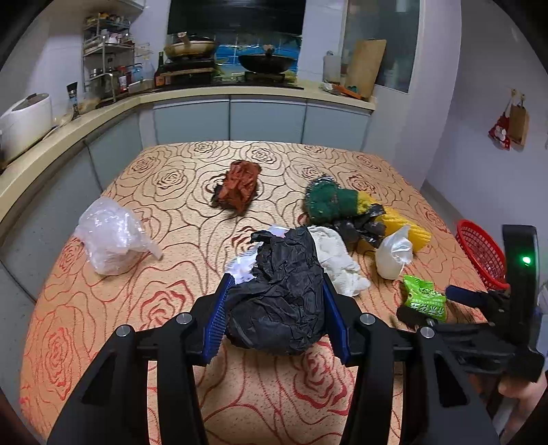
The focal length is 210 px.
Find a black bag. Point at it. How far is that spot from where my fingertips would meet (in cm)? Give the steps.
Where the fingertips would meet: pixel (273, 282), depth: about 13.1 cm
Black bag: pixel (274, 313), depth: about 9.0 cm
Ahead = object depth - fingertip depth = 9.0 - 13.1 = -4.1 cm
Right of the fingertips: about 0.1 cm
Down from the fingertips: about 0.4 cm
Distance = sqrt(ahead^2 + right^2 + down^2) = sqrt((-4.1)^2 + 0.1^2 + 0.4^2) = 4.1 cm
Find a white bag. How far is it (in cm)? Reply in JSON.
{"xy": [394, 252], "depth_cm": 17.8}
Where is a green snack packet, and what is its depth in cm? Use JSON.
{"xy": [423, 297], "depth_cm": 17.8}
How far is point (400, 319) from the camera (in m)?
0.163
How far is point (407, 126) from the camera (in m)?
0.747
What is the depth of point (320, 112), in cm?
92.2
